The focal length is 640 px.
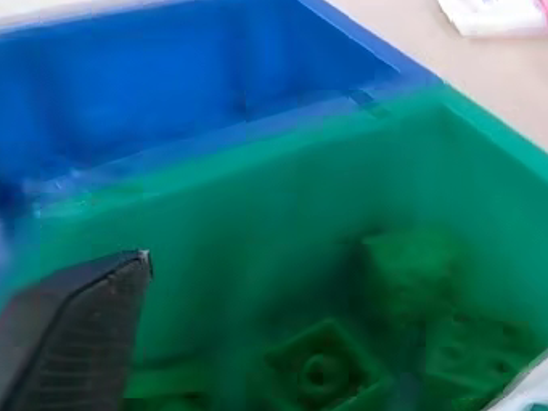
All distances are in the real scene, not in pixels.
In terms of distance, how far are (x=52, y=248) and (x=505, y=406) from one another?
0.386 ft

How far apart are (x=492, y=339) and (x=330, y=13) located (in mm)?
170

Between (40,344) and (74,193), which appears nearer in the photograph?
(40,344)

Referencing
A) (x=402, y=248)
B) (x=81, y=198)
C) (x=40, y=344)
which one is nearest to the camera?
(x=40, y=344)

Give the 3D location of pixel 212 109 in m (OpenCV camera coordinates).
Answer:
(-0.029, -0.047, 0.318)

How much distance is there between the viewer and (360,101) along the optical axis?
0.690 ft

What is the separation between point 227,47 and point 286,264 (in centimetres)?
13.5

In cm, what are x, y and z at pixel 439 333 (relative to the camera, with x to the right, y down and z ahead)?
(5.4, 4.2, 20.4)

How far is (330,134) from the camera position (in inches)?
7.80

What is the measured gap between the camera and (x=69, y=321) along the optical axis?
74mm

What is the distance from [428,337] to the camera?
0.681ft

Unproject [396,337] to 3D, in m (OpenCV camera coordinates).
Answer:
(0.043, 0.046, 0.218)

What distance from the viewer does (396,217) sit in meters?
0.23

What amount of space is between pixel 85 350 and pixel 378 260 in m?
0.15

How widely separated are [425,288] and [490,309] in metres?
0.02

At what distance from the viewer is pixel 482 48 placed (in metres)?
0.42

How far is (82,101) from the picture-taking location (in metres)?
0.29

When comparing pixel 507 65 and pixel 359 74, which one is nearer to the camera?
pixel 359 74

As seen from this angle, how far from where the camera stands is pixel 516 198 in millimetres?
201

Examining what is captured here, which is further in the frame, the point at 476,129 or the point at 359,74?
the point at 359,74

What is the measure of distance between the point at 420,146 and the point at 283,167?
53 mm

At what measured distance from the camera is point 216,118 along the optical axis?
0.32m

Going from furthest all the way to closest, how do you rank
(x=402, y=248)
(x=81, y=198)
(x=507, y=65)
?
(x=507, y=65) → (x=402, y=248) → (x=81, y=198)
